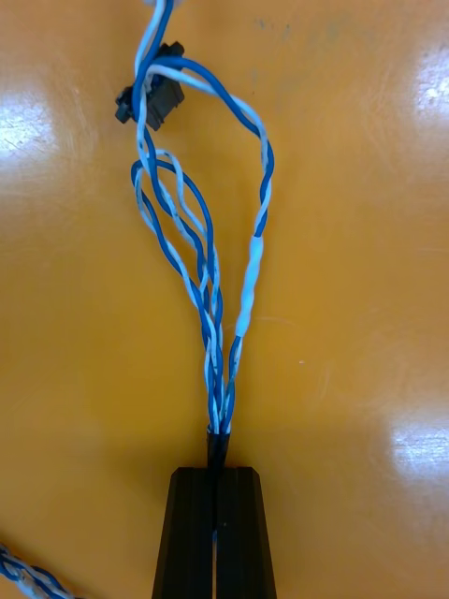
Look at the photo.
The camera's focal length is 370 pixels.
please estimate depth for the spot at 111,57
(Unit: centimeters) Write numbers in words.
seven centimetres
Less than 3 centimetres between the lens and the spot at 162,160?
no
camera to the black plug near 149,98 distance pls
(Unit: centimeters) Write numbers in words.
seven centimetres
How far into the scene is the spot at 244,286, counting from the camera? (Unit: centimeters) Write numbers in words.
eight centimetres
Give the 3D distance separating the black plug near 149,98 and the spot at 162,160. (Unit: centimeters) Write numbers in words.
one centimetre
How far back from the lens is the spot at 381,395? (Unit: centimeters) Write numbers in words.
nine centimetres
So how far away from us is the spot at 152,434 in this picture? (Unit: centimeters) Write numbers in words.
nine centimetres
